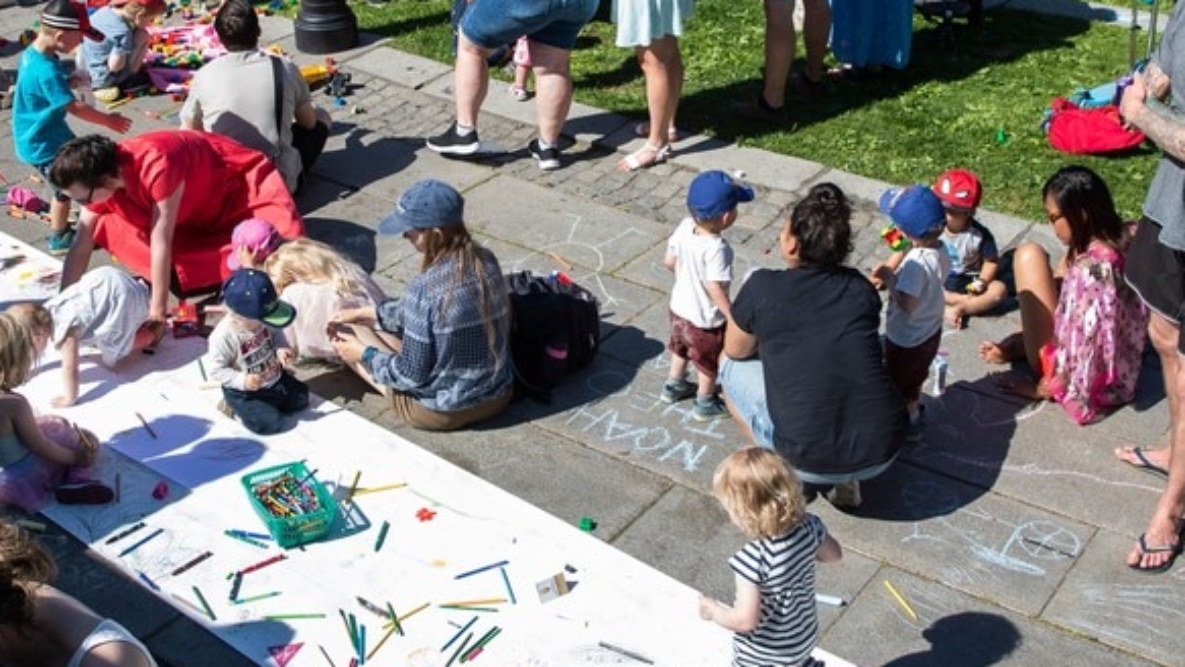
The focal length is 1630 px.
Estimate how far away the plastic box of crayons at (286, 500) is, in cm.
557.8
